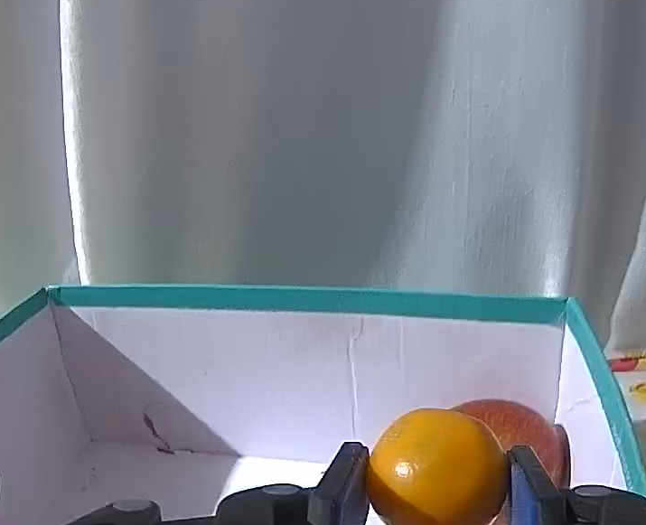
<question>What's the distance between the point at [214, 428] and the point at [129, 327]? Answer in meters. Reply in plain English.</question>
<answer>Around 0.075 m.</answer>
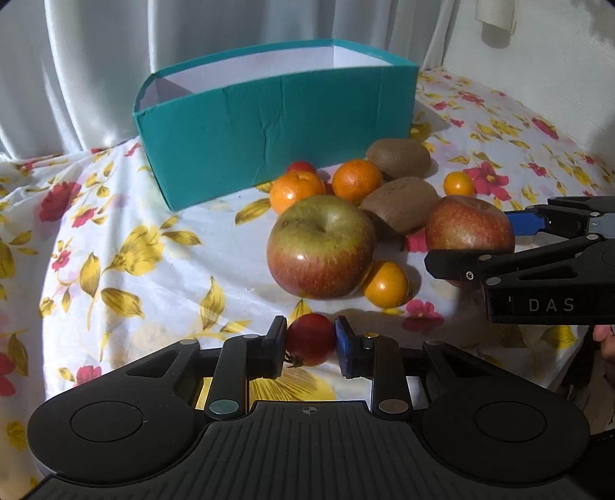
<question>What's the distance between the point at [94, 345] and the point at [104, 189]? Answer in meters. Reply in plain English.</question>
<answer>Around 0.227 m.</answer>
